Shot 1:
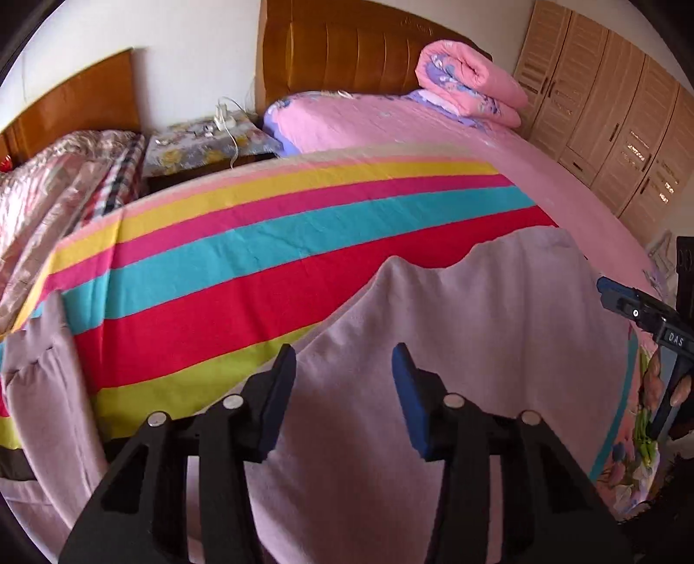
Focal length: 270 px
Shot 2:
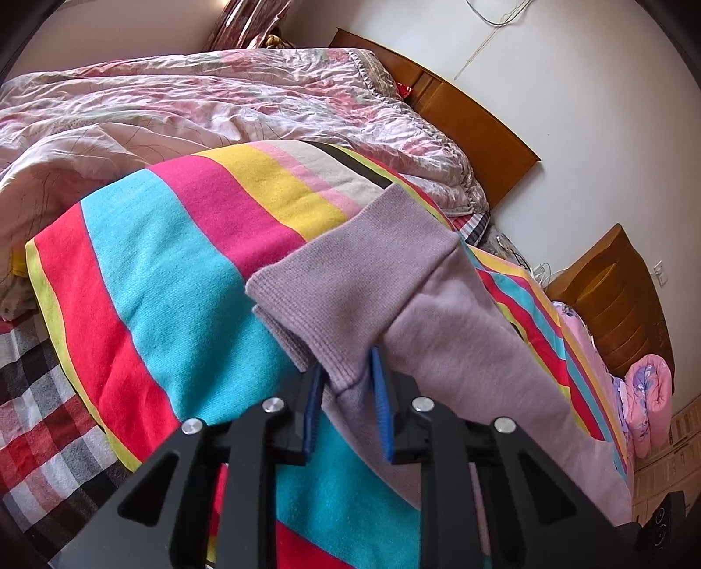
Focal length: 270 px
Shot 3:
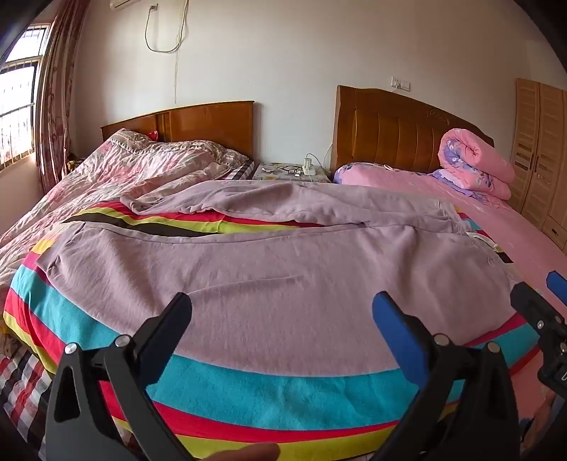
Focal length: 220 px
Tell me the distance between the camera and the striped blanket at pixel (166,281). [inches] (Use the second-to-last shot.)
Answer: 4.3
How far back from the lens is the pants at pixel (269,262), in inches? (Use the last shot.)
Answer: 11.9
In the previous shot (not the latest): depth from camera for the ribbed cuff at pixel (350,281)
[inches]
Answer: 5.3
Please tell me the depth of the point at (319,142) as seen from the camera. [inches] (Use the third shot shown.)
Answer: 61.4
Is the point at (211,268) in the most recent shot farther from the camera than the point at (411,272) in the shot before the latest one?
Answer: Yep
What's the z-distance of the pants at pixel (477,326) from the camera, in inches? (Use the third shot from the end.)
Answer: 8.2
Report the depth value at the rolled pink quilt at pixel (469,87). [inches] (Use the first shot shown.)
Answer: 37.6
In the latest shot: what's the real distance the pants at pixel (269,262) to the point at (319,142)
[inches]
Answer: 58.5
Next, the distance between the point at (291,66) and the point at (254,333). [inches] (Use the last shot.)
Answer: 66.6
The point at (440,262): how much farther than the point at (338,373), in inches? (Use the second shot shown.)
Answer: 2.5
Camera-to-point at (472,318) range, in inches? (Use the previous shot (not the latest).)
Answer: 6.5
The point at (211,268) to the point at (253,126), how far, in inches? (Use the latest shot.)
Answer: 58.9
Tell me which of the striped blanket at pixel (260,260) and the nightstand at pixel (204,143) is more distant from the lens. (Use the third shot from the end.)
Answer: nightstand
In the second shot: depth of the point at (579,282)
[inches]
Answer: 44.8
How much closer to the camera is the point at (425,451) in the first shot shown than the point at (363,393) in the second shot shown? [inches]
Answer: 1.6
